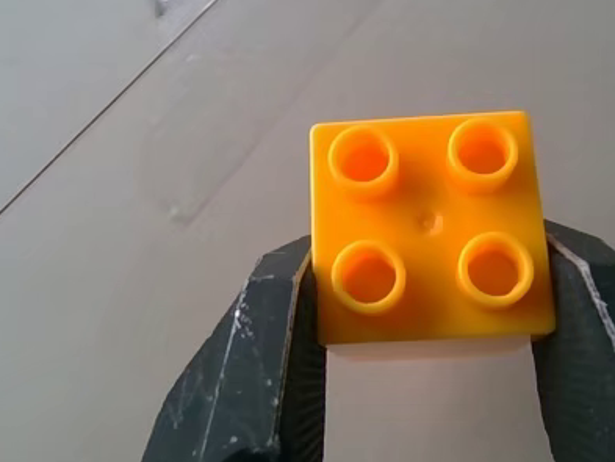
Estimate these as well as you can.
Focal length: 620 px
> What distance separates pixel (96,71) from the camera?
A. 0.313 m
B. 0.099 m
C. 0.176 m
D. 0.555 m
C
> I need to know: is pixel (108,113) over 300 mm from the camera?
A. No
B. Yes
A
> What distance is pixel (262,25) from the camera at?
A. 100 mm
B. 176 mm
B
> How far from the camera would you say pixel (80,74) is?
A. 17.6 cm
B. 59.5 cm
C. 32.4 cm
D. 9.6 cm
A
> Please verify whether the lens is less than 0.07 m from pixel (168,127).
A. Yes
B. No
B
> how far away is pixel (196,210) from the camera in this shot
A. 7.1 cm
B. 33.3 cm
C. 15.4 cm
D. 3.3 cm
C
